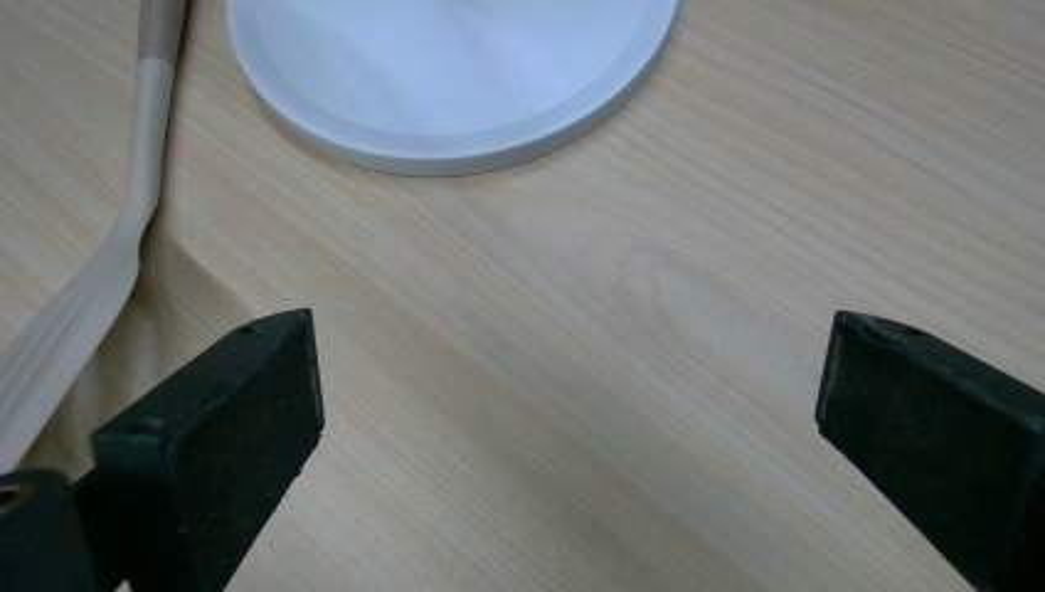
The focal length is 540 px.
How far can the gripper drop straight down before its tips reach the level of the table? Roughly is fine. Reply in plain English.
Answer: The tips are 83 millimeters up.
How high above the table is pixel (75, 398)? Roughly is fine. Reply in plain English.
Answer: Its height is 0 millimeters.
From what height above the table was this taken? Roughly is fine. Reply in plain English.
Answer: The camera is at 192 millimeters.
